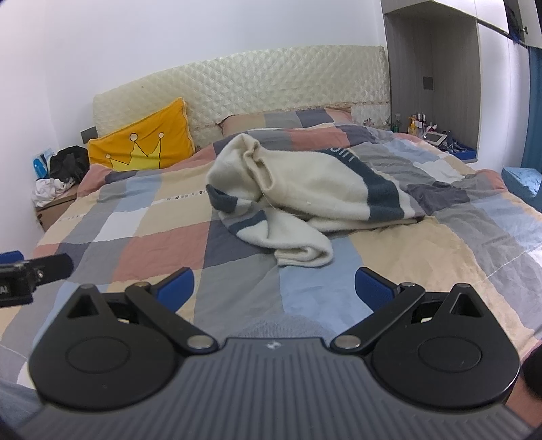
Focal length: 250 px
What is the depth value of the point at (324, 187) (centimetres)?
55.3 centimetres
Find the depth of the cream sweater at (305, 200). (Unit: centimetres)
53.7 centimetres
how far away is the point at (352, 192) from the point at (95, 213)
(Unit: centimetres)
92.2 centimetres
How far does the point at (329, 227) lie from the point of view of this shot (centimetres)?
52.4 centimetres
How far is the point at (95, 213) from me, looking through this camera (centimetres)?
79.6 centimetres
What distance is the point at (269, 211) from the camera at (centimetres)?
57.1 centimetres
